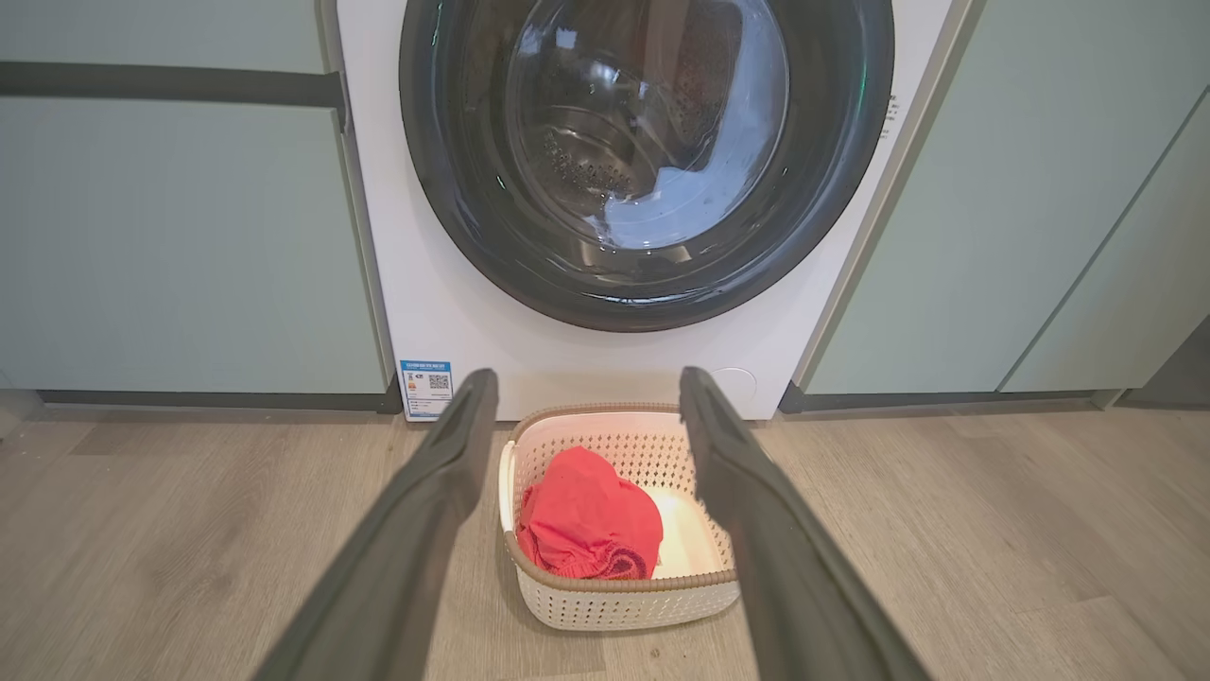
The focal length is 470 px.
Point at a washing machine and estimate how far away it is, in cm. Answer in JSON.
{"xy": [624, 149], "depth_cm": 52.2}
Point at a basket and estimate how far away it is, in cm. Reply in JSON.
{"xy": [631, 433], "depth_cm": 62.4}
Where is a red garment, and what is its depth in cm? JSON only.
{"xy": [590, 531], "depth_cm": 48.3}
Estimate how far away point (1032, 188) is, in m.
0.596
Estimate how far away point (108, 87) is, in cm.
41.0
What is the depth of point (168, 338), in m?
0.577
